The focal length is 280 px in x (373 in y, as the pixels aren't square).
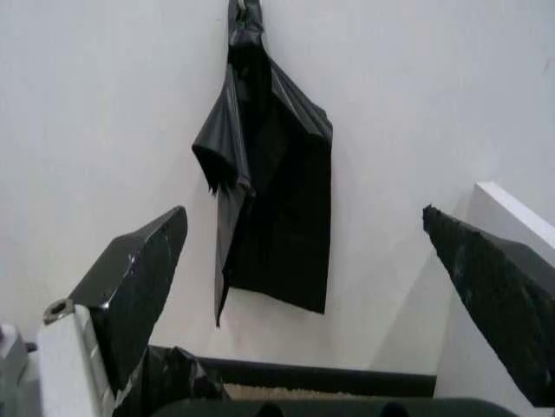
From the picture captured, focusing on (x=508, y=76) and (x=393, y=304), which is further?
(x=393, y=304)

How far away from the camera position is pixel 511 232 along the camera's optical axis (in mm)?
347

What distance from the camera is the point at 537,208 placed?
391 mm

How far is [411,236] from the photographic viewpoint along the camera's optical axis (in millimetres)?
430

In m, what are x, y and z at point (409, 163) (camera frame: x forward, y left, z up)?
(0.408, -0.197, 0.049)

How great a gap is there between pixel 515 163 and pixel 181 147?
496 millimetres

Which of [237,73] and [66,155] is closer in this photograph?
[237,73]

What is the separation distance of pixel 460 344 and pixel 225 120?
43.1 centimetres

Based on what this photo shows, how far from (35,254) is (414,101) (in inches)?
29.31

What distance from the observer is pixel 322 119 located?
1.201 feet

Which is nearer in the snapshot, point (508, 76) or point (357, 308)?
point (508, 76)

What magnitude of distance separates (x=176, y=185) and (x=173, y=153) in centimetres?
4.1

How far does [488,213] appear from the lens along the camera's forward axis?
15.08 inches

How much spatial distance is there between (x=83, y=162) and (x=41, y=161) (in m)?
0.094

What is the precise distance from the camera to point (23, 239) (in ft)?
1.895

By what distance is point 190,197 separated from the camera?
1.583 ft

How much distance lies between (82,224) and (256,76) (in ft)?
1.339

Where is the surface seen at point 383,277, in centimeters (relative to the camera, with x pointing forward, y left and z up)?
(45.1, -17.6, -8.3)

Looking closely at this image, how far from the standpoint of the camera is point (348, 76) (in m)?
0.396

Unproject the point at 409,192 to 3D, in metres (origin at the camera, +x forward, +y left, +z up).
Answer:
(0.416, -0.201, 0.018)

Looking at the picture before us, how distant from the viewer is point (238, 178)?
1.335 ft
